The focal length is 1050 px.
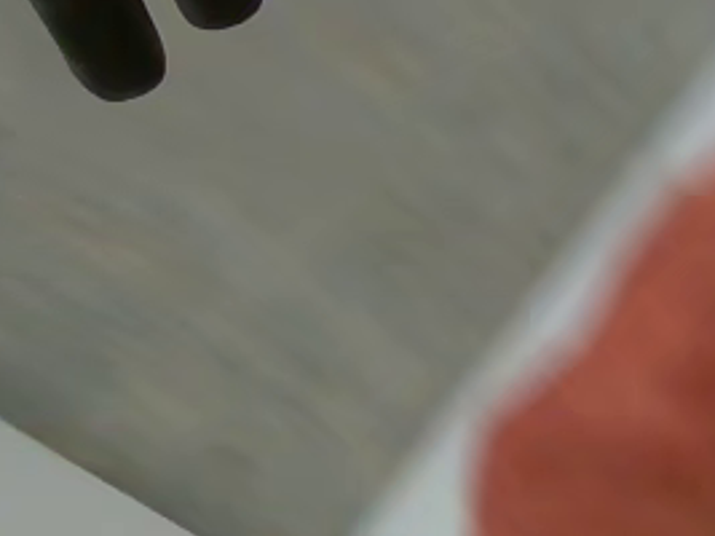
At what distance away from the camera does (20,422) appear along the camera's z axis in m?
0.57

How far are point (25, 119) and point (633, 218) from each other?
306 mm

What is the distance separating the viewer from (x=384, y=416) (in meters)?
0.59

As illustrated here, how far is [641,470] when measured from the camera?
324mm

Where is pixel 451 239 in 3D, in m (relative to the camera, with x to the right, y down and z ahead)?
(0.052, -0.015, 0.575)

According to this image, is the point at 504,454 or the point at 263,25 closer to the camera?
the point at 504,454

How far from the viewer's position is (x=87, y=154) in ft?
1.81

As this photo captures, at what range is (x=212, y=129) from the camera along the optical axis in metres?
0.55

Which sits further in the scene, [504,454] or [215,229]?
[215,229]

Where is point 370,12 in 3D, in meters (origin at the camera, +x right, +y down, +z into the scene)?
(0.008, -0.130, 0.550)

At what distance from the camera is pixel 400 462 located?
0.59 metres

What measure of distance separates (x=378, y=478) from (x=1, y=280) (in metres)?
0.22

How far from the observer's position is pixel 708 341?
0.34m

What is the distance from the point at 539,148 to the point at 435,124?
59 mm

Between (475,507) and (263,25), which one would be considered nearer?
(475,507)

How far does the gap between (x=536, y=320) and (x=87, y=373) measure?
0.780 ft

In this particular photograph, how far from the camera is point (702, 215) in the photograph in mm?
383

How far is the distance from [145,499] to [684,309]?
342 mm

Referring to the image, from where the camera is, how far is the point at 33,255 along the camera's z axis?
1.829ft

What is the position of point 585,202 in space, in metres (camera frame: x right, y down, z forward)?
(0.127, -0.037, 0.578)

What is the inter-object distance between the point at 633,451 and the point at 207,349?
11.60 inches
